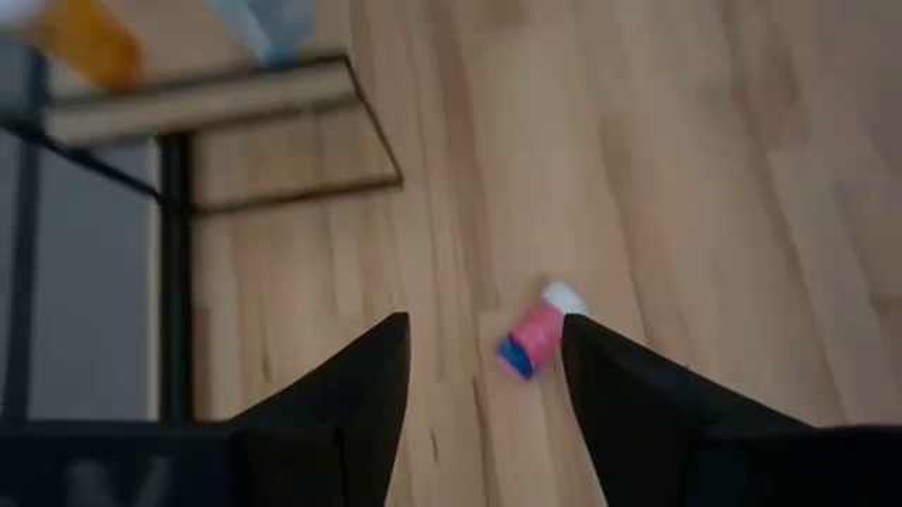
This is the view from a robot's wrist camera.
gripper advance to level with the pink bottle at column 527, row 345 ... 0.21 meters.
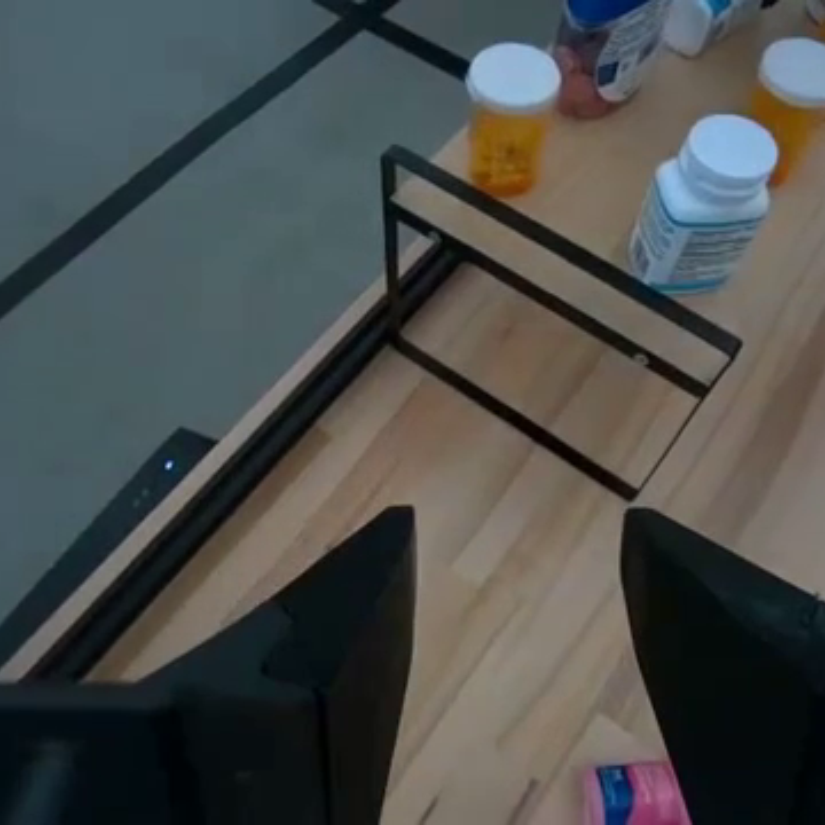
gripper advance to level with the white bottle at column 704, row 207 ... 0.25 meters.
